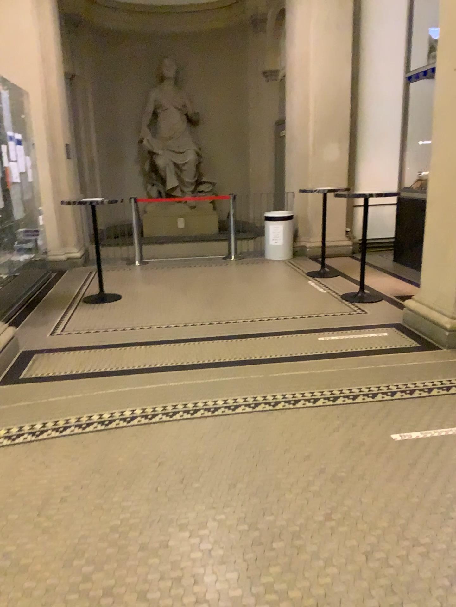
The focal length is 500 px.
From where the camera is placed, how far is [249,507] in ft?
6.94

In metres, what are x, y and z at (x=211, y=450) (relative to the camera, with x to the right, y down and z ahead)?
(-0.08, 0.78, 2.54)

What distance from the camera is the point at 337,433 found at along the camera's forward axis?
2.67 meters

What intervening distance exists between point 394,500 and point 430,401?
1.04 metres

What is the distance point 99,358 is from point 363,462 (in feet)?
7.17

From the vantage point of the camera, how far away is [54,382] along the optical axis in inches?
135

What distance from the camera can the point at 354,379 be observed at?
11.0 feet

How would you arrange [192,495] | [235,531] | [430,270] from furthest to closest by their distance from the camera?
[430,270] → [192,495] → [235,531]

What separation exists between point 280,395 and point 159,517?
49.7 inches

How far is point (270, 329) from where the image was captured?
4359 mm

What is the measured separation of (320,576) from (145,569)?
0.62m

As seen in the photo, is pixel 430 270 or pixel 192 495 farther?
pixel 430 270

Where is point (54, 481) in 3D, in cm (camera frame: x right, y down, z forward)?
(-80, 86, 234)

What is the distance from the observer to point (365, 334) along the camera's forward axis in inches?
164

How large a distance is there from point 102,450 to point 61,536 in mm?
620

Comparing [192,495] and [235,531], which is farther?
[192,495]

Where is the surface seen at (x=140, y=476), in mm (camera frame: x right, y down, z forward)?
(-405, 840, 2350)

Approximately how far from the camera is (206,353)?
12.8 ft

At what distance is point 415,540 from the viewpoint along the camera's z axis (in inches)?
75.1

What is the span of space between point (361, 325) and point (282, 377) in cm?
127

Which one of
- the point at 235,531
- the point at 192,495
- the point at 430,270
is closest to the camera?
the point at 235,531

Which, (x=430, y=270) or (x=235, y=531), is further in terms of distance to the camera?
(x=430, y=270)

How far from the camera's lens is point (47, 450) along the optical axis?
2592 mm
